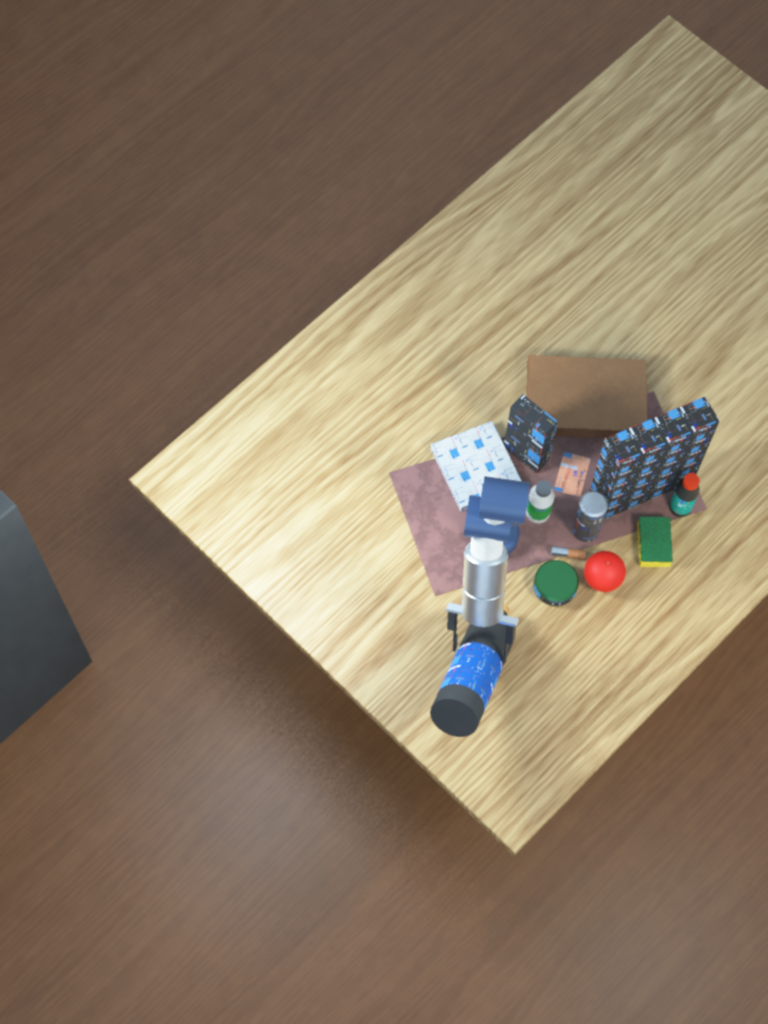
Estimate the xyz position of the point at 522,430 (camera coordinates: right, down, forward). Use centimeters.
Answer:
(26.5, -15.6, 323.8)

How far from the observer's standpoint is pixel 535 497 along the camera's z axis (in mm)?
3217

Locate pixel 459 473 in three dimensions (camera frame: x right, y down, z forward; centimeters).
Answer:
(14.8, -7.5, 331.5)

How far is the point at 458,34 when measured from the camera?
181.08 inches

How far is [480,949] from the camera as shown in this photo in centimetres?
365.0

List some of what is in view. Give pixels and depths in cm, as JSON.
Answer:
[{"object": "can", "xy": [556, 583], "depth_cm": 321.7}, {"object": "sponge", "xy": [654, 541], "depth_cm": 325.3}]

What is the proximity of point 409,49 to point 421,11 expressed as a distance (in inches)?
5.20

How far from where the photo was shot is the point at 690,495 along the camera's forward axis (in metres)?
3.217

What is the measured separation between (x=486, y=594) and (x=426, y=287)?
845 millimetres

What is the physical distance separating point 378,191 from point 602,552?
1556 millimetres

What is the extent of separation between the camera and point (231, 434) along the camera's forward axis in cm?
337.3

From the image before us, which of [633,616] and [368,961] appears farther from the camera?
[368,961]

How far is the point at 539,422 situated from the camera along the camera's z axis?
3.184m

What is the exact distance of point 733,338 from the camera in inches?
136.48

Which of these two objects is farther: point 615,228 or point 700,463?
point 615,228

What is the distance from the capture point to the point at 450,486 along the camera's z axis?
10.865ft

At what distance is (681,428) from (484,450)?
1.404ft

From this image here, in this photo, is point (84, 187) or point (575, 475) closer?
point (575, 475)
